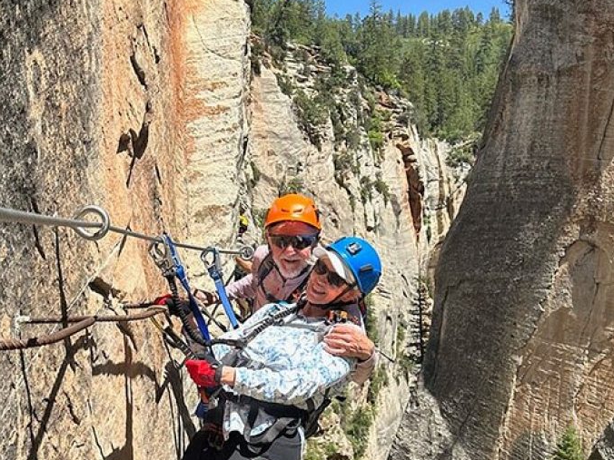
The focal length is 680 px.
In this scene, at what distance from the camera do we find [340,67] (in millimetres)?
30369

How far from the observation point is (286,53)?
28084 mm

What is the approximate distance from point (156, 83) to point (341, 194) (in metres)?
21.3

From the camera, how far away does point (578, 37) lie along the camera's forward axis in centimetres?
893

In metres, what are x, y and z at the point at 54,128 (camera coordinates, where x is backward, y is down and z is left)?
(-2.67, -0.40, 1.00)

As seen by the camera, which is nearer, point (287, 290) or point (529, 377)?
point (287, 290)

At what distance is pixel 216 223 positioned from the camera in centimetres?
596

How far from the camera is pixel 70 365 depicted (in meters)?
2.79

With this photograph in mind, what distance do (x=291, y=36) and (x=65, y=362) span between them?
29701mm

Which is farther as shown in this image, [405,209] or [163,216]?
[405,209]

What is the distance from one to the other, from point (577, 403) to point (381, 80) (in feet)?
93.9

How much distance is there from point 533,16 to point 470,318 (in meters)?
4.23

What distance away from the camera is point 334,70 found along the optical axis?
30.0 metres

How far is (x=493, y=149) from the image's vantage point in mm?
9685

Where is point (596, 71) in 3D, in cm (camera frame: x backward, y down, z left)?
(-883, -204, -371)

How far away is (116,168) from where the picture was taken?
355 cm

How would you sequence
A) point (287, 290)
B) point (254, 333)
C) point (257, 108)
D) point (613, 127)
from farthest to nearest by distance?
point (257, 108)
point (613, 127)
point (287, 290)
point (254, 333)

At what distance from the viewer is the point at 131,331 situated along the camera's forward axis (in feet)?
12.2

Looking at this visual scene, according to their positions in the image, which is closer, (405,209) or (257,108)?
(257,108)

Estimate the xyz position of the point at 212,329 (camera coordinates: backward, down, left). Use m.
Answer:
(-6.25, 0.92, 0.87)

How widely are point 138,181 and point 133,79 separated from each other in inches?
23.5

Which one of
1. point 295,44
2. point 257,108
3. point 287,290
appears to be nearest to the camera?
point 287,290

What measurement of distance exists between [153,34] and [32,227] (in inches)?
99.2
